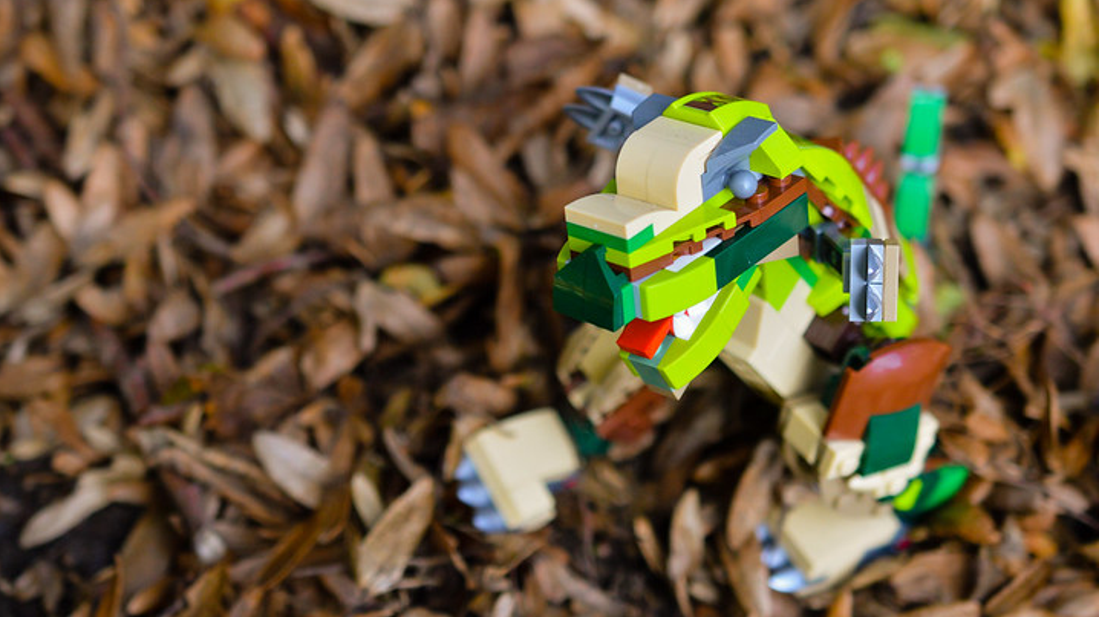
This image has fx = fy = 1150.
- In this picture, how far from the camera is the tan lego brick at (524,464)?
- 26.6 centimeters.
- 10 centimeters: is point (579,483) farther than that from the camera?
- Yes.
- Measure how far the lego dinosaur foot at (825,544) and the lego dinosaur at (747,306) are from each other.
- 6.3 centimeters.
